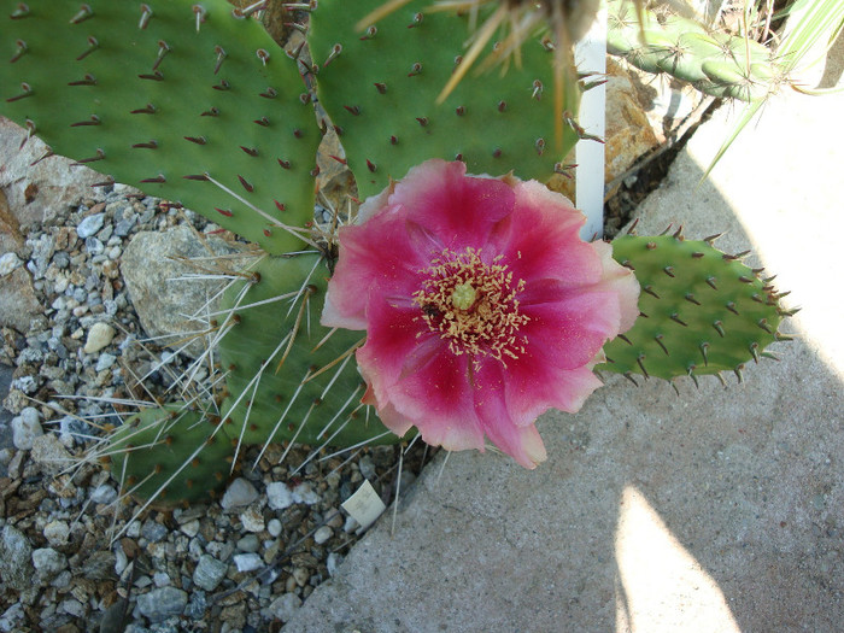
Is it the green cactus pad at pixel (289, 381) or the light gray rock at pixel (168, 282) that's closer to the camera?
the green cactus pad
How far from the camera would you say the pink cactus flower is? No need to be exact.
roughly 264 mm
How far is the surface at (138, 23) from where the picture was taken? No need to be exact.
roughly 261 mm
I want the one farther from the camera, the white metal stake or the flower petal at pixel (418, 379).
the white metal stake
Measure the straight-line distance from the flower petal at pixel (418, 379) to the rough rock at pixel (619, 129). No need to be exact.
roughly 174 mm
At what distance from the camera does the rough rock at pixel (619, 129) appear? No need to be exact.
roughly 394 mm
